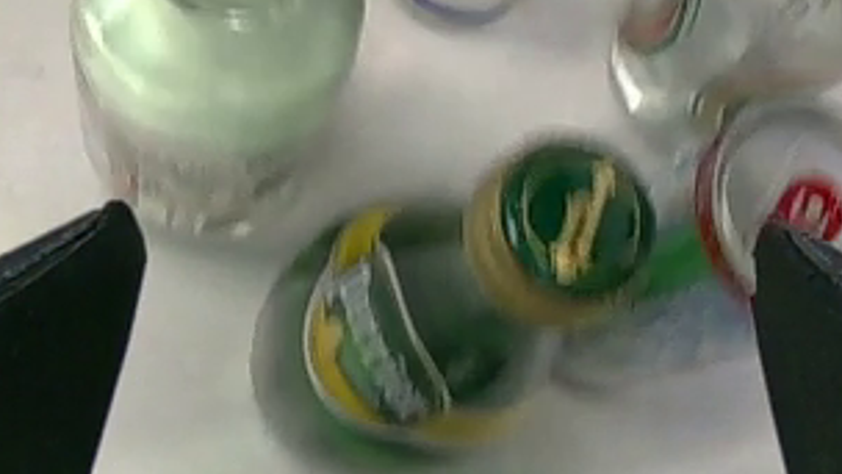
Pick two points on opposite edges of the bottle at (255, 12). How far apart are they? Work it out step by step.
Physical size ≈ 6.1 cm
Edges: (73, 12), (361, 12)
Size in pixels = 361 - 73 = 288 px
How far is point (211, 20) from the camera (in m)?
0.209
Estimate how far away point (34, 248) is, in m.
0.127
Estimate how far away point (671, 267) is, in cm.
25.2
